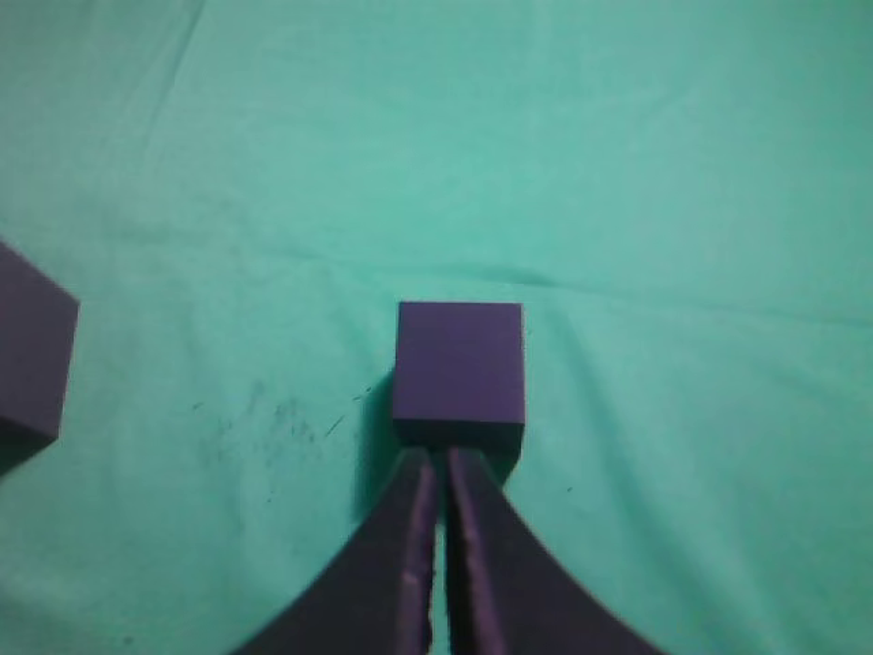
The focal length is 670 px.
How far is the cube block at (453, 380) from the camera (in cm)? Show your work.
Real span ~ 5.4 cm
Edge pixels: (393, 379), (524, 383)
Span in pixels = sqrt((524 - 393)**2 + (383 - 379)**2) = 131 px
Depth = focal length * real span / span in pixels = 670 * 5.4 / 131 = 27.6 cm
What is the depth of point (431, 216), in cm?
37.7
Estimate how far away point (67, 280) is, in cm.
37.5
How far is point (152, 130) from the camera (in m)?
0.42
